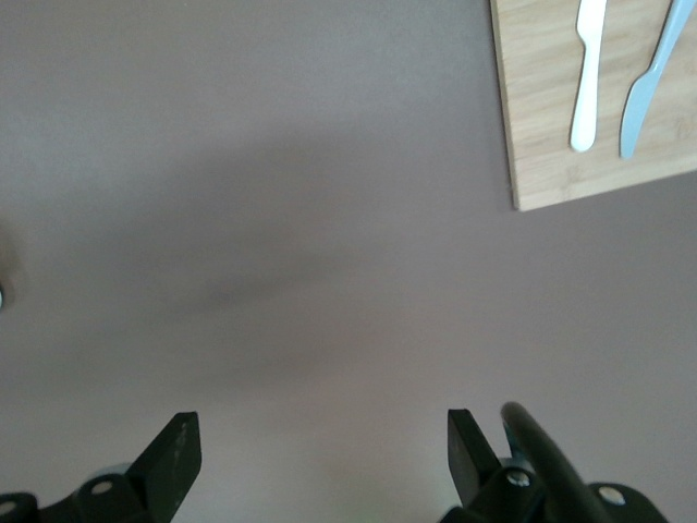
### The surface at (340, 435) and the surface at (41, 231): which is further from the camera? Answer in a sentence.
The surface at (340, 435) is farther.

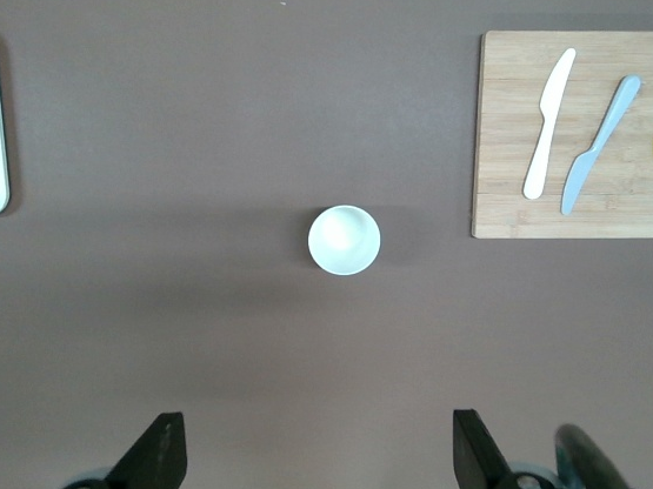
### The surface at (494, 21) and the surface at (250, 396): which is further from the camera? Answer in a sentence.
The surface at (250, 396) is farther.

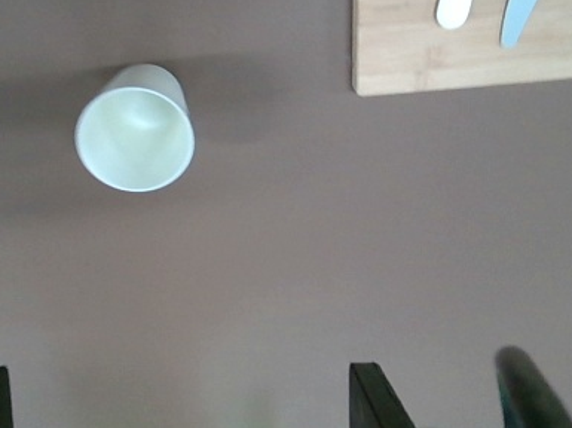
### The surface at (58, 286) and the surface at (476, 329): which is further from the camera? Answer in a sentence.
The surface at (476, 329) is farther.

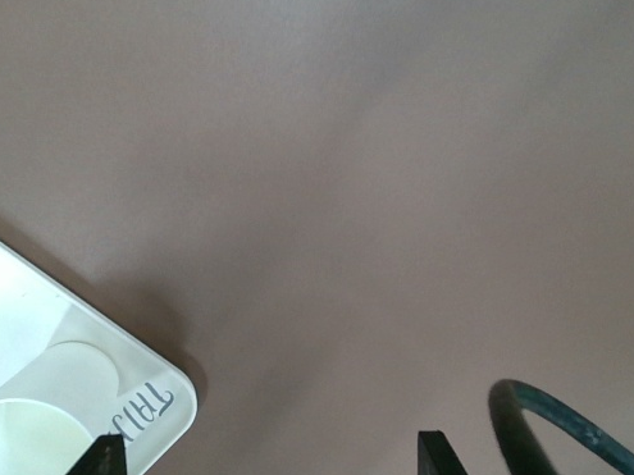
### The surface at (49, 90) and the surface at (566, 379): which is further from the camera? Answer in a sentence.
The surface at (566, 379) is farther.

